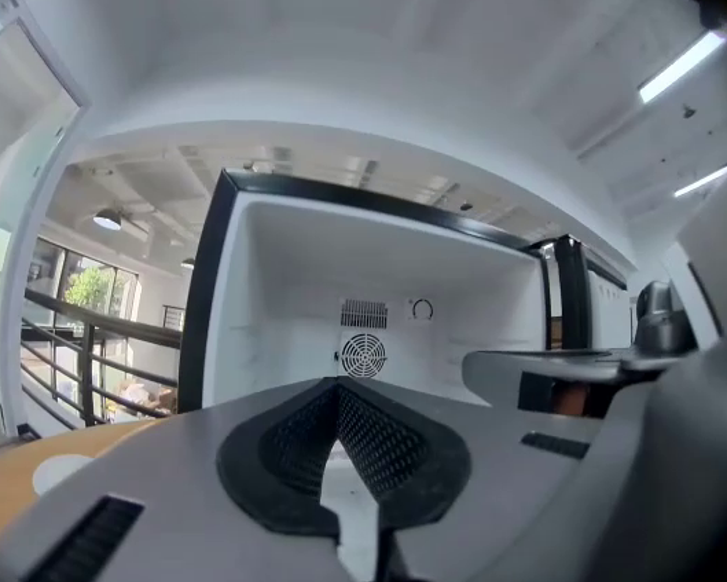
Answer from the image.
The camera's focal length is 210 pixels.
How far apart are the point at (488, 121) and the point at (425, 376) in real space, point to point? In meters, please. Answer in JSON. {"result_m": 2.09}
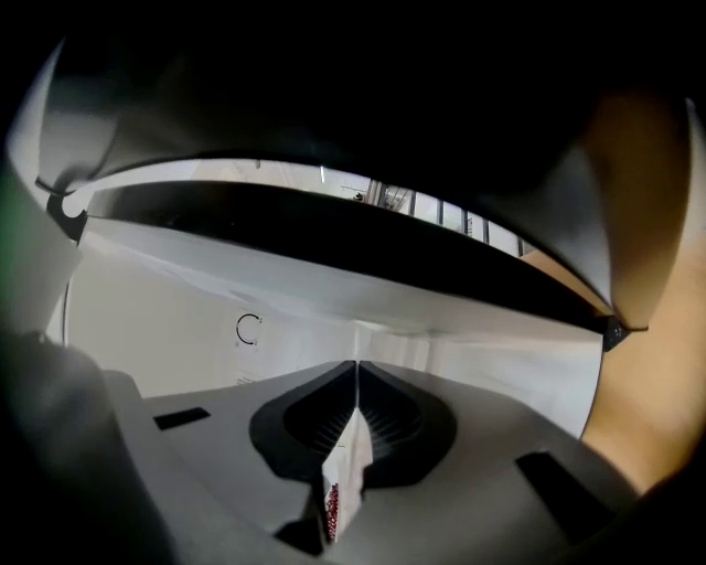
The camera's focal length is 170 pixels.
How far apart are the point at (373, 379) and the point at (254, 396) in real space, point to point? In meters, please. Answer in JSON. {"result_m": 0.06}
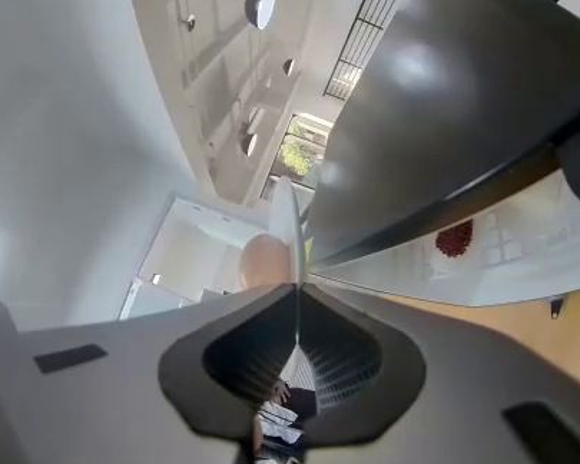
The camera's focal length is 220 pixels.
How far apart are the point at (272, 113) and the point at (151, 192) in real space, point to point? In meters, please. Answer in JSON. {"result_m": 3.71}
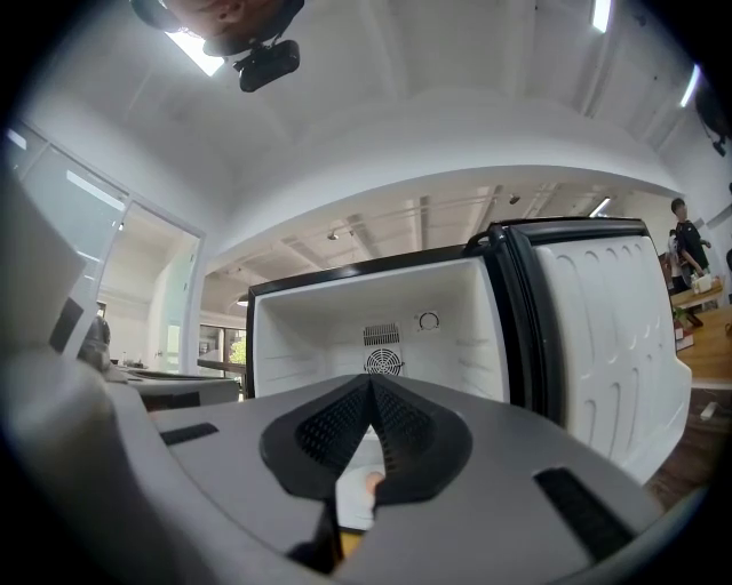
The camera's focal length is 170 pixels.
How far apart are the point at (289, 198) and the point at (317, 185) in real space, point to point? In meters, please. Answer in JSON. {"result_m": 0.29}
